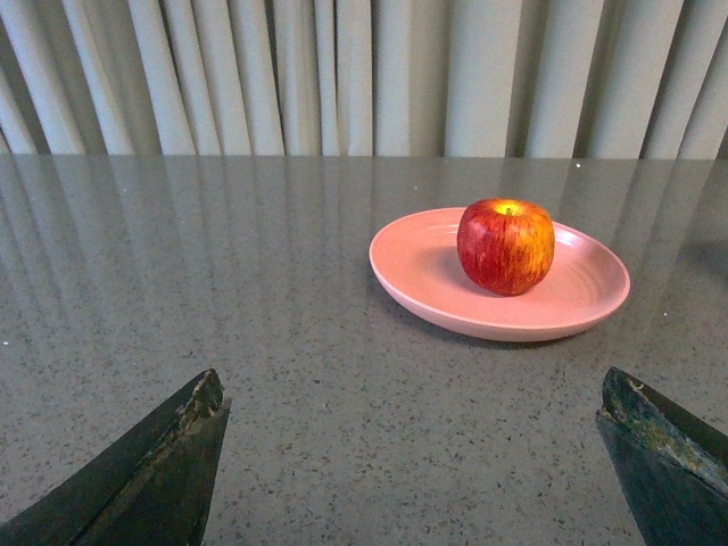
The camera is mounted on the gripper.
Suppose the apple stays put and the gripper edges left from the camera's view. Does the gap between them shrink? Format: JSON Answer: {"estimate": "no"}
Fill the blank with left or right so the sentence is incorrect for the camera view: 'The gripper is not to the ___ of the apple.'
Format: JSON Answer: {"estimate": "left"}
